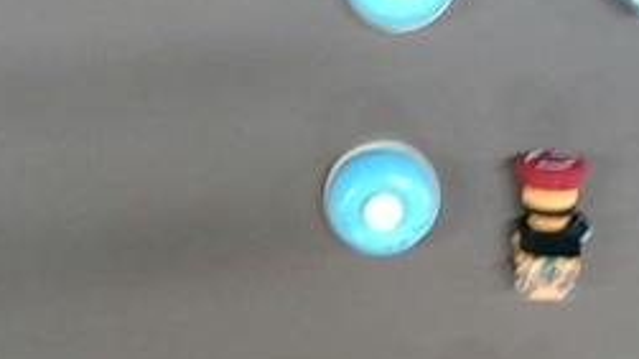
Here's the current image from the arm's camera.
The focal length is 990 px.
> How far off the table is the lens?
21.5 in
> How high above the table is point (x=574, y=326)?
0.0 in
